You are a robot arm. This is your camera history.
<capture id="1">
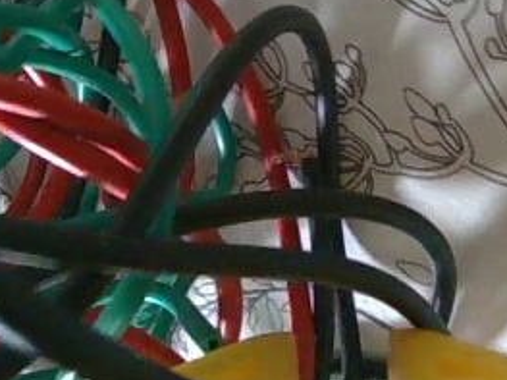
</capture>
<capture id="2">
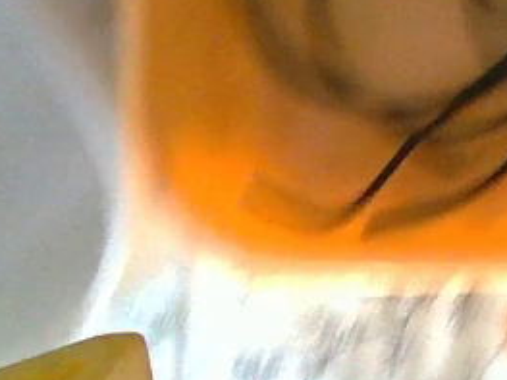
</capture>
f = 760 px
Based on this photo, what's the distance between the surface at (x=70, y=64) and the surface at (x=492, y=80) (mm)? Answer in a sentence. The surface at (x=492, y=80) lies at a distance from the surface at (x=70, y=64) of about 160 mm.
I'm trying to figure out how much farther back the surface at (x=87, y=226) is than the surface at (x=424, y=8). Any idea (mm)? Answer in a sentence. Depth-wise, the surface at (x=87, y=226) exceeds the surface at (x=424, y=8) by 44 mm.
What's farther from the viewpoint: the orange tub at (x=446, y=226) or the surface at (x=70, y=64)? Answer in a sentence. Between the orange tub at (x=446, y=226) and the surface at (x=70, y=64), the more distant from the lens is the surface at (x=70, y=64).
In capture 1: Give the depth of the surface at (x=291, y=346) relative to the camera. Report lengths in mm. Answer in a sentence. The z-distance from the camera to the surface at (x=291, y=346) is 88 mm.
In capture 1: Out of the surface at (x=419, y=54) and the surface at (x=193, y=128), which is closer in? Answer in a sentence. Checking the surface at (x=419, y=54) against the surface at (x=193, y=128), the one with less depth is the surface at (x=193, y=128).
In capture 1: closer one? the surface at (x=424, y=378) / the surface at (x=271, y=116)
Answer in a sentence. Of the surface at (x=424, y=378) and the surface at (x=271, y=116), the lower depth value goes to the surface at (x=424, y=378).
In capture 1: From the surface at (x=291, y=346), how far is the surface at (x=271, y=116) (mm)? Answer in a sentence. The straight-line distance between the surface at (x=291, y=346) and the surface at (x=271, y=116) is 36 mm.
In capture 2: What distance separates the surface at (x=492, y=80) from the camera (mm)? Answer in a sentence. As far as I can tell, the surface at (x=492, y=80) is 235 mm from the camera.
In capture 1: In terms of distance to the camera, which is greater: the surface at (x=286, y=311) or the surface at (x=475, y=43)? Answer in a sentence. In terms of distance to the camera, between the surface at (x=286, y=311) and the surface at (x=475, y=43) the larger belongs to the surface at (x=286, y=311).
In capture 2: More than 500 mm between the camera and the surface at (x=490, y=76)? nope
